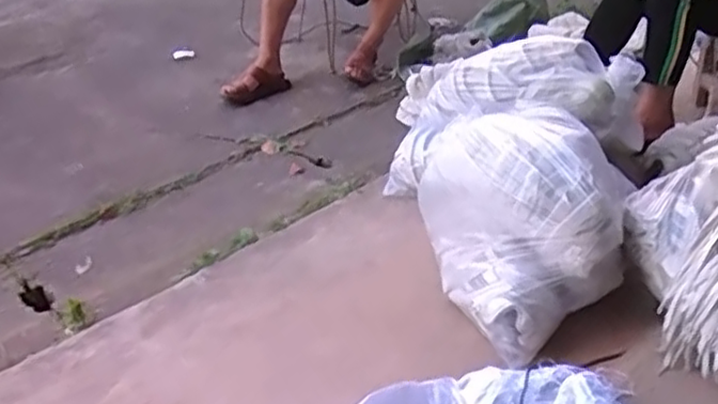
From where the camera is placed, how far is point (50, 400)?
1195mm

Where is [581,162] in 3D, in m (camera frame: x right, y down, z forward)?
(0.383, -0.067, 1.213)

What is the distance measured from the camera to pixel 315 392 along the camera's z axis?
3.709 ft

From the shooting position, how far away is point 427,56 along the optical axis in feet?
8.991

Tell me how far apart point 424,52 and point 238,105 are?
76.5 centimetres

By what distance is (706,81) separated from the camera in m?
2.000

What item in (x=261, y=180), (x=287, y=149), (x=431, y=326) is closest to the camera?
(x=431, y=326)

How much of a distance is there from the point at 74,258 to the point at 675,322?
1314 mm

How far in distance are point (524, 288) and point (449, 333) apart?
194 mm

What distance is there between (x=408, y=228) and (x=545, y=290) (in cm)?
46.0

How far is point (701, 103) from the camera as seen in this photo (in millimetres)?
2009

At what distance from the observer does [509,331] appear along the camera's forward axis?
116.3cm

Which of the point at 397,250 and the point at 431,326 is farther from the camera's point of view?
the point at 397,250

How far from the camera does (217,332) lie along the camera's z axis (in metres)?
1.301

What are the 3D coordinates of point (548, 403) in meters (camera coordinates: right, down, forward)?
(0.279, 0.297, 1.038)

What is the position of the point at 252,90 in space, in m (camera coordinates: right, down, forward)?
(-0.380, -0.399, 2.517)

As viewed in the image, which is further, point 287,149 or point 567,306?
point 287,149

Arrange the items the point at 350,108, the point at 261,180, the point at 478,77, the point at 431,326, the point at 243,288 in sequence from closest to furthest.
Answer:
the point at 431,326
the point at 243,288
the point at 478,77
the point at 261,180
the point at 350,108

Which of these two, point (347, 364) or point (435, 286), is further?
point (435, 286)

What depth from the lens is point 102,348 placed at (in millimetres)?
1314

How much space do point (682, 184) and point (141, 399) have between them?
987 millimetres

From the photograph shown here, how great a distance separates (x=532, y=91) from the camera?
154.6 cm

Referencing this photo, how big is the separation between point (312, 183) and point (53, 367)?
0.847 meters
